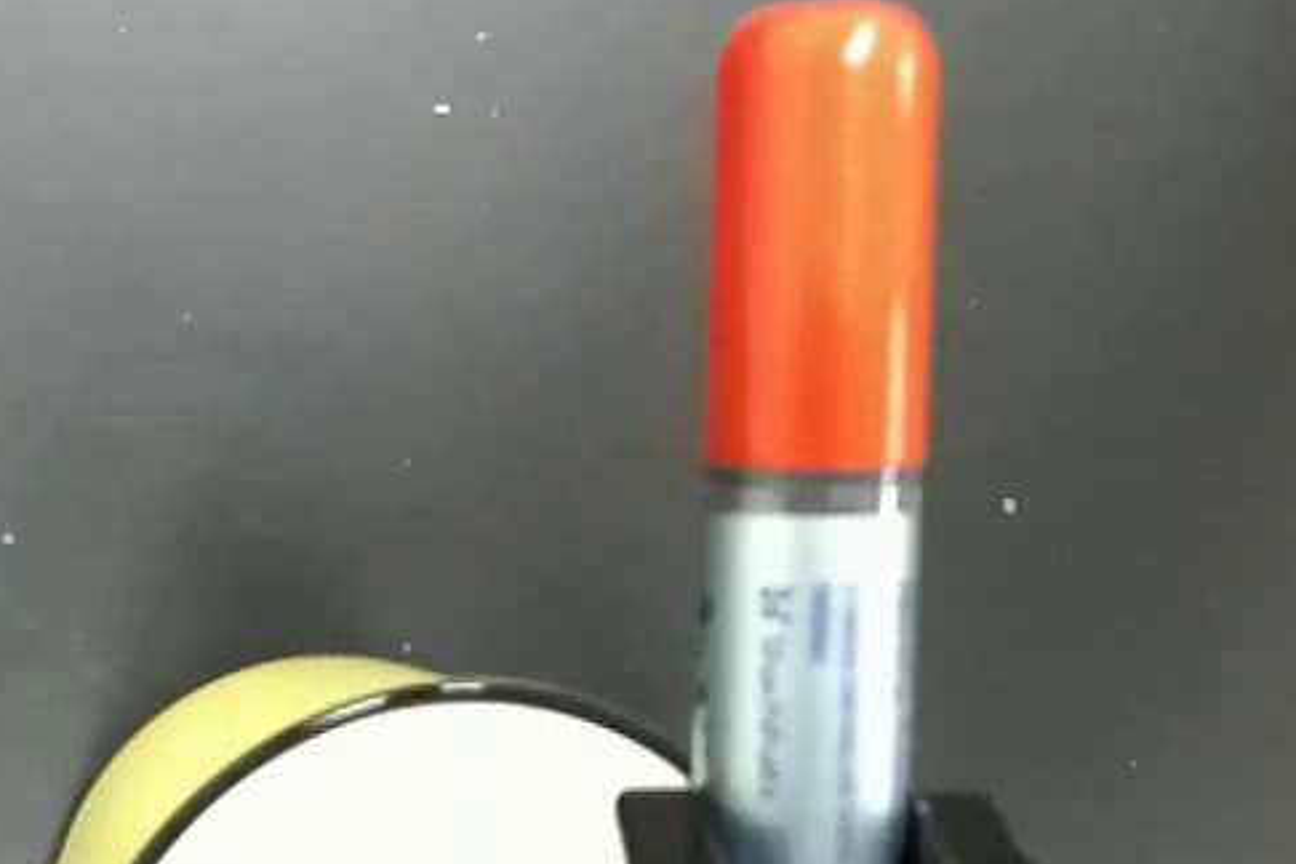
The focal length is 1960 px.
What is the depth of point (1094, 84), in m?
0.338
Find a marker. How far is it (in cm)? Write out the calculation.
Position in the image: (828, 76)
Edge pixels: (707, 597), (912, 605)
Span in the image = sqrt((912 - 707)^2 + (605 - 597)^2) = 205 px
Actual span: about 1.7 cm
Depth = focal length * actual span / span in the image = 1960 * 1.7 / 205 = 16.3 cm
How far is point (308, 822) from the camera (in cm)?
22.6
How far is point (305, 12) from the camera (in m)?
0.300
